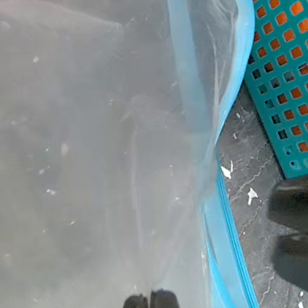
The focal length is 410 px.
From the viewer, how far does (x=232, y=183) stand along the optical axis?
0.895 ft

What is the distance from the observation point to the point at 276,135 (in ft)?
0.940

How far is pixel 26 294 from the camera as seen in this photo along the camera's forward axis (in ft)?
0.621

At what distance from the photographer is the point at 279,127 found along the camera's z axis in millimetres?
281

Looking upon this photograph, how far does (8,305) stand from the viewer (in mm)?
185

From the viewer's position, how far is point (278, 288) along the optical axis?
27.6cm

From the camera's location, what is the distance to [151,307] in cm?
9.3
